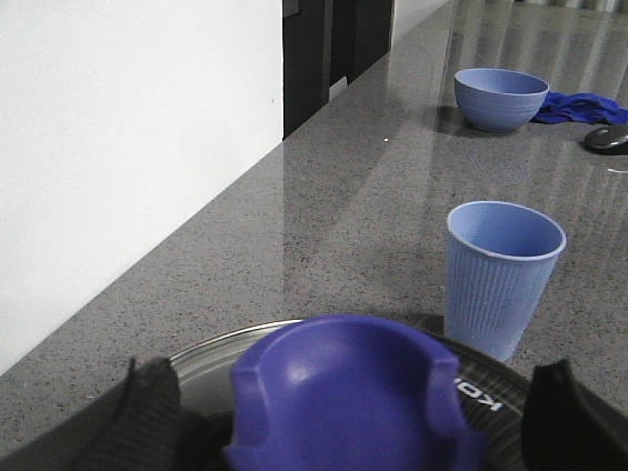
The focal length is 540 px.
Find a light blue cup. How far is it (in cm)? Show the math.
Pixel: (495, 286)
Edges: (447, 252), (539, 296)
Size in pixels = sqrt((539 - 447)^2 + (296 - 252)^2) = 102 px
Real size ≈ 7.0 cm
Distance from the camera = focal length * real size / size in pixels = 540 * 7.0 / 102 = 37.1 cm
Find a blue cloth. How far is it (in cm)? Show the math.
Pixel: (589, 108)
Edges: (581, 121), (583, 93)
Size in pixels = sqrt((583 - 581)^2 + (121 - 93)^2) = 28 px
Real size ≈ 4.9 cm
Distance from the camera = focal length * real size / size in pixels = 540 * 4.9 / 28 = 94.5 cm
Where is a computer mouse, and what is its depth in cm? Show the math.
Pixel: (618, 139)
Edges: (617, 124), (617, 153)
Size in pixels = 153 - 124 = 29 px
Real size ≈ 4.4 cm
Distance from the camera = focal length * real size / size in pixels = 540 * 4.4 / 29 = 81.9 cm
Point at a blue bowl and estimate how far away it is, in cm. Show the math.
Pixel: (497, 99)
Edges: (456, 99), (544, 99)
Size in pixels = 544 - 456 = 88 px
Real size ≈ 12.6 cm
Distance from the camera = focal length * real size / size in pixels = 540 * 12.6 / 88 = 77.3 cm
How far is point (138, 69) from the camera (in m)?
0.450
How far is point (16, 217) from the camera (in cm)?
36.6
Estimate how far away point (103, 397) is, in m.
0.083
